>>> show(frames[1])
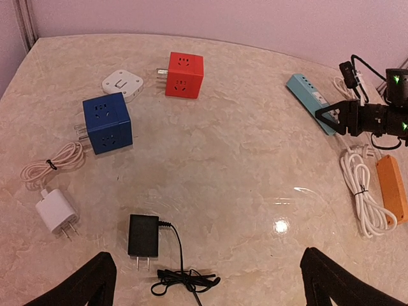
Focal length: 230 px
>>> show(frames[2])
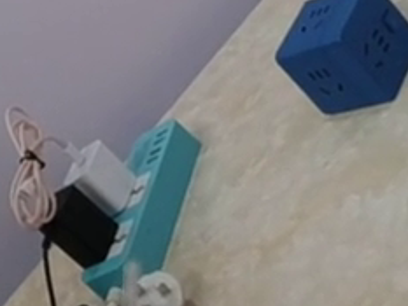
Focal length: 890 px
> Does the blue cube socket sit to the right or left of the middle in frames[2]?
right
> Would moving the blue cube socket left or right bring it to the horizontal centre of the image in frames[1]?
right
